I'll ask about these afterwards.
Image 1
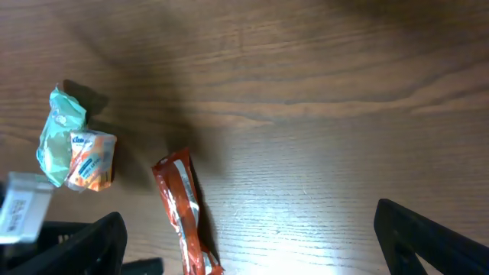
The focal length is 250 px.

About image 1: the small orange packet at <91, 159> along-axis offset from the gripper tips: 7.8 inches.
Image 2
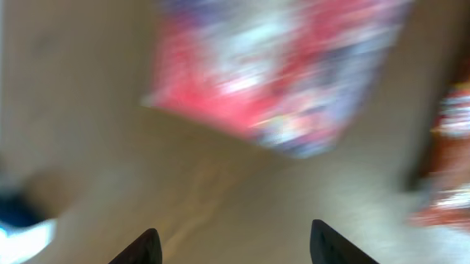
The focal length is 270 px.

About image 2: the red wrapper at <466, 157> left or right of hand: Right.
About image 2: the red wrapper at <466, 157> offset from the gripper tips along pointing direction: 2.9 inches.
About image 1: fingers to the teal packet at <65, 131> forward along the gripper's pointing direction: 8.4 inches.
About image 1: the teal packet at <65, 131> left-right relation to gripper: Left.
